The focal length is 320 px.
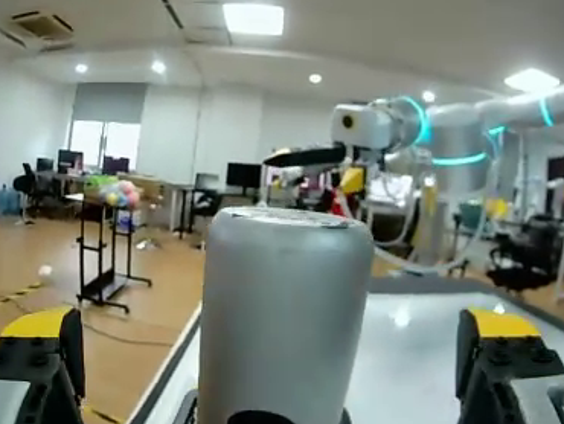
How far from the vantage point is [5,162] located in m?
3.601

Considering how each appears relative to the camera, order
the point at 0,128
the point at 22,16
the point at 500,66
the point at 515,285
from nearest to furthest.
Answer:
the point at 515,285 → the point at 22,16 → the point at 500,66 → the point at 0,128

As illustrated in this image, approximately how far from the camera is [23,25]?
8.111 feet

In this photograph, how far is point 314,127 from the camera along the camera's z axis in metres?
5.008

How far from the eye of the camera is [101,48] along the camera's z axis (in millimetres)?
3397

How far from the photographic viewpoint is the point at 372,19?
8.749 ft

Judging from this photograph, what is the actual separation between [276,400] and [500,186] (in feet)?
17.738

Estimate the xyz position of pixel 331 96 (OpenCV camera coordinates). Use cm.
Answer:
(82.6, -187.9, 503.4)

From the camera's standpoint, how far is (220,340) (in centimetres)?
7.6

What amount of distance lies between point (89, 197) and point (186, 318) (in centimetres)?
104.8

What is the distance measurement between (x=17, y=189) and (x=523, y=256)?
5.706 metres

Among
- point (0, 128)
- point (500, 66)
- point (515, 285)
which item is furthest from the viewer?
point (0, 128)

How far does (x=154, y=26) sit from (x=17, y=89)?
274.4 cm

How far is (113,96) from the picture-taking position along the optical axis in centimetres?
465.5

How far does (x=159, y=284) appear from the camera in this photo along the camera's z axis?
2644mm

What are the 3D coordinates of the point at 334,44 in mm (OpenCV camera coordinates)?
(627, -1924, 3363)

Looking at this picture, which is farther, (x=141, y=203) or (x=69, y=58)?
(x=69, y=58)

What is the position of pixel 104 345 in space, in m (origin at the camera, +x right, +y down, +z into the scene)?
(-0.973, 0.775, 1.501)

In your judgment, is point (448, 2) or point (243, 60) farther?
point (243, 60)

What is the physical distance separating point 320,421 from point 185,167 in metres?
5.098

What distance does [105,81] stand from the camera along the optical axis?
15.072ft

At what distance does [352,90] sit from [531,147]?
326.2cm

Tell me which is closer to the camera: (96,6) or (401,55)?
(96,6)
